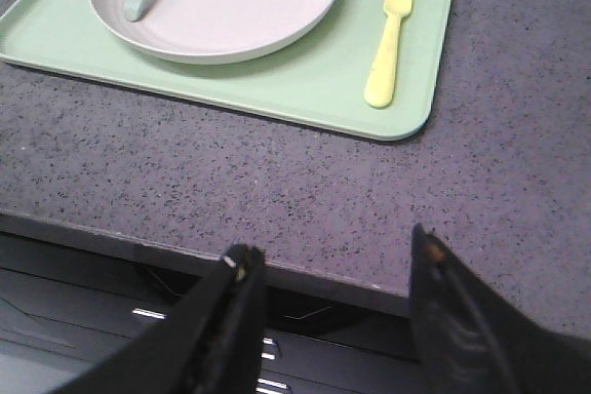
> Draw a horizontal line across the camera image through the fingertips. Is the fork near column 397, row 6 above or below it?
above
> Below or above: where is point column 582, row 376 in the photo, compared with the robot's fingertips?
below
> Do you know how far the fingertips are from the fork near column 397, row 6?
38.4 centimeters
